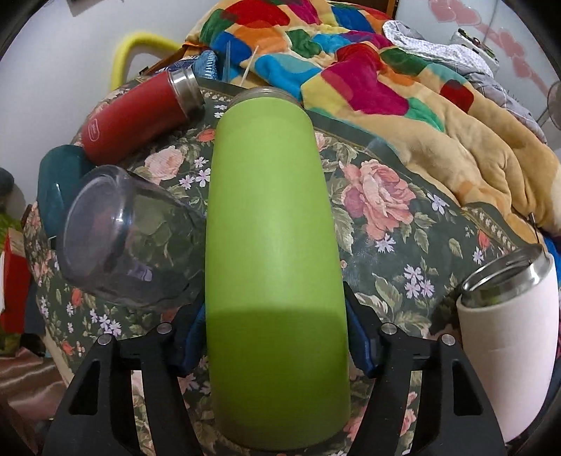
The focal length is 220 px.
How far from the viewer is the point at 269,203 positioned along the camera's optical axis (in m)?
0.082

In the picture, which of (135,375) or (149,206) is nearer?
(149,206)

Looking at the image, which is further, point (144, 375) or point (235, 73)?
point (235, 73)

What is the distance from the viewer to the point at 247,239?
79 millimetres

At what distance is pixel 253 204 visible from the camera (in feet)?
0.270

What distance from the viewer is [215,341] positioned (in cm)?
7.4

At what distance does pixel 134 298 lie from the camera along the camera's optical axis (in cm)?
8.1

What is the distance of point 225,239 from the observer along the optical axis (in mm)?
82

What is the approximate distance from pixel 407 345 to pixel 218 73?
51.1 centimetres

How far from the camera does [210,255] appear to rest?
0.086m

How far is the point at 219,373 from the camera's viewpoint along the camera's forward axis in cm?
6.8

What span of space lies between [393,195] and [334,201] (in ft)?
0.156

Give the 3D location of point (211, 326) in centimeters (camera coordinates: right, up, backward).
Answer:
(-2.4, -3.7, -7.8)

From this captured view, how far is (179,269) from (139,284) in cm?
2.7

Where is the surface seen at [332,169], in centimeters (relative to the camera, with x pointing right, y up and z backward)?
(4.4, 4.6, -15.2)

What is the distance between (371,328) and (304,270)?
0.037m

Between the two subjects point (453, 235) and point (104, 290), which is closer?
point (104, 290)

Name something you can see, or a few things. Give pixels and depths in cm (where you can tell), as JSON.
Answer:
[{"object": "long green cup", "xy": [274, 253], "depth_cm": 7.6}, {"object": "white steel-rimmed tumbler", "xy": [515, 316]}]
